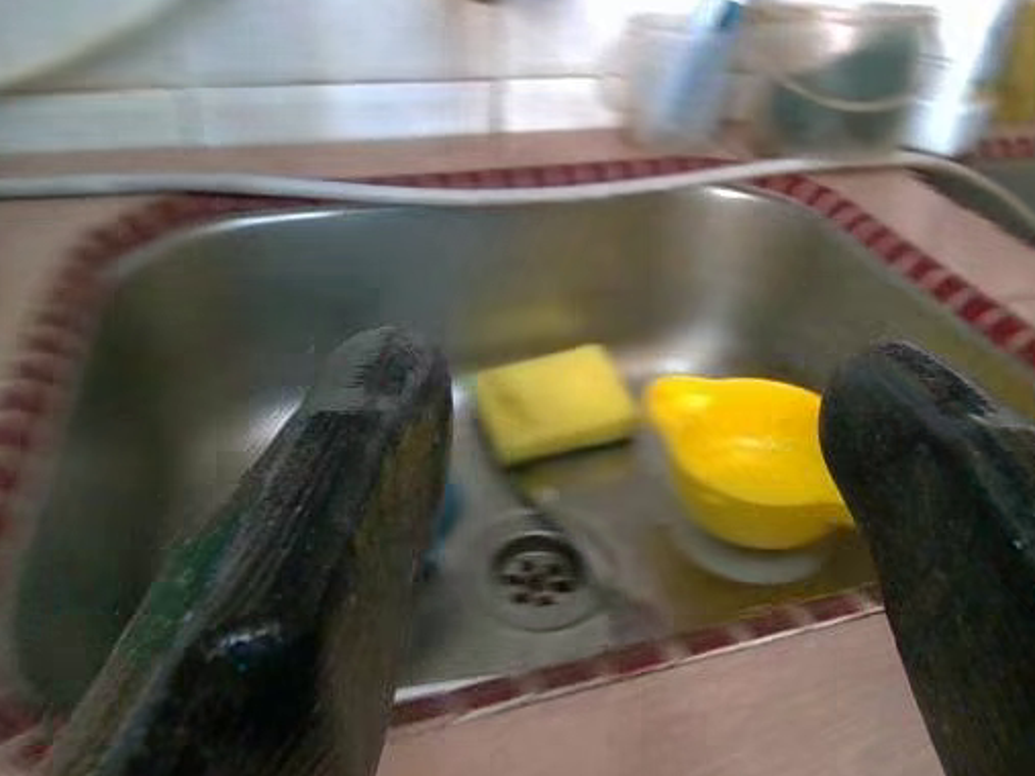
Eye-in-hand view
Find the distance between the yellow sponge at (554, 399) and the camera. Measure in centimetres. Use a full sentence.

The yellow sponge at (554, 399) lies at roughly 51.4 cm from the camera.

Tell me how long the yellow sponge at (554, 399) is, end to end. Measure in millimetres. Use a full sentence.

The estimate for the length of the yellow sponge at (554, 399) is 95 mm.

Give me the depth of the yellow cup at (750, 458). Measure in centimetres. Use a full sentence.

The depth of the yellow cup at (750, 458) is 45.4 cm.

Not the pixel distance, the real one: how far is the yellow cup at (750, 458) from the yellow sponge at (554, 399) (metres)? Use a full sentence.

The yellow cup at (750, 458) and the yellow sponge at (554, 399) sit about 0.128 m from each other.

